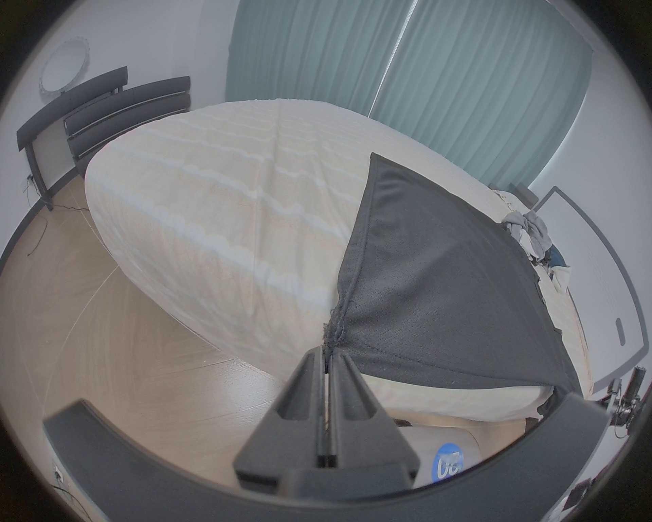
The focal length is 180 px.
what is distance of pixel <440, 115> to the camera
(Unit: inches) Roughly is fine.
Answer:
40 in.
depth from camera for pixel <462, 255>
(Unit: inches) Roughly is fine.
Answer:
8 in.
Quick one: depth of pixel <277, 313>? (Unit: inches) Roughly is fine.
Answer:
5 in.
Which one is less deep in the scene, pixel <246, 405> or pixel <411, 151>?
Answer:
Pixel <246, 405>.
